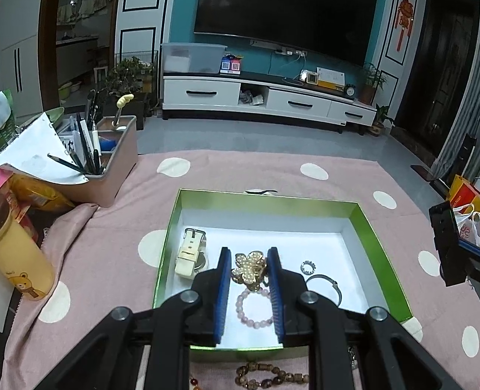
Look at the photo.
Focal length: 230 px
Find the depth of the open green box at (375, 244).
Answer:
The open green box at (375, 244) lies at roughly 11 inches from the camera.
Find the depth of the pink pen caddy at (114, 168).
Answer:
The pink pen caddy at (114, 168) lies at roughly 14 inches from the camera.
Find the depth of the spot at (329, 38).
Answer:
The spot at (329, 38) lies at roughly 64 inches from the camera.
